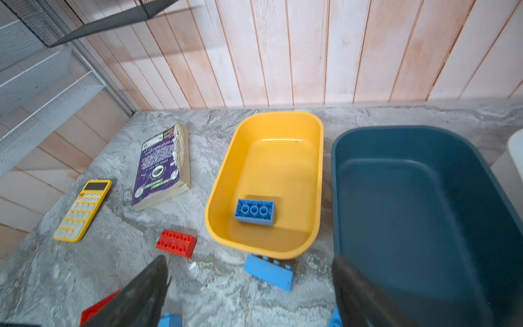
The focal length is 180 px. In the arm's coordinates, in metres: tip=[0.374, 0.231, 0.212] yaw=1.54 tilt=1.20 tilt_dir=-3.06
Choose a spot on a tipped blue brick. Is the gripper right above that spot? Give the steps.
Tipped blue brick: at (269, 273)
Spot straight below the gripper: (290, 303)
Gap right in the picture: about -0.020 m
Gap up in the picture: about 0.026 m
Picture right, in the arm's axes = (cos(yaw), sin(yaw)) = (cos(1.54), sin(1.54)) = (0.031, 1.000)
Picture up, in the arm's axes = (-sin(yaw), cos(yaw)) = (-1.000, 0.031)
Move = gap right * picture right + gap up * picture up = -0.020 * (0.031, 1.000) + 0.026 * (-1.000, 0.031) = (-0.027, -0.019) m
Target = tip + move = (0.374, 0.231) + (-0.027, -0.019) = (0.347, 0.212) m
Length of the move = sqrt((-0.027)^2 + (-0.019)^2) = 0.033 m
Lined up (within 0.02 m)? 0.033 >= 0.02, so no
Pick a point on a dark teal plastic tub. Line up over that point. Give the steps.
Dark teal plastic tub: at (396, 203)
Spot straight below the gripper: (290, 303)
Gap right in the picture: about 0.173 m
Gap up in the picture: about 0.103 m
Picture right, in the arm's axes = (cos(yaw), sin(yaw)) = (cos(1.54), sin(1.54)) = (0.031, 1.000)
Picture up, in the arm's axes = (-sin(yaw), cos(yaw)) = (-1.000, 0.031)
Move = gap right * picture right + gap up * picture up = 0.173 * (0.031, 1.000) + 0.103 * (-1.000, 0.031) = (-0.098, 0.176) m
Target = tip + move = (0.374, 0.231) + (-0.098, 0.176) = (0.276, 0.407) m
Length of the move = sqrt((-0.098)^2 + 0.176^2) = 0.201 m
Lined up before the move (within 0.02 m)? 0.201 >= 0.02, so no
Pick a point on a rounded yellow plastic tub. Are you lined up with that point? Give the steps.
Rounded yellow plastic tub: at (223, 169)
Spot straight below the gripper: (290, 303)
Gap right in the picture: about -0.079 m
Gap up in the picture: about 0.171 m
Picture right, in the arm's axes = (cos(yaw), sin(yaw)) = (cos(1.54), sin(1.54)) = (0.031, 1.000)
Picture up, in the arm's axes = (-sin(yaw), cos(yaw)) = (-1.000, 0.031)
Move = gap right * picture right + gap up * picture up = -0.079 * (0.031, 1.000) + 0.171 * (-1.000, 0.031) = (-0.173, -0.074) m
Target = tip + move = (0.374, 0.231) + (-0.173, -0.074) = (0.201, 0.157) m
Length of the move = sqrt((-0.173)^2 + (-0.074)^2) = 0.188 m
Lined up (within 0.02 m)? 0.188 >= 0.02, so no
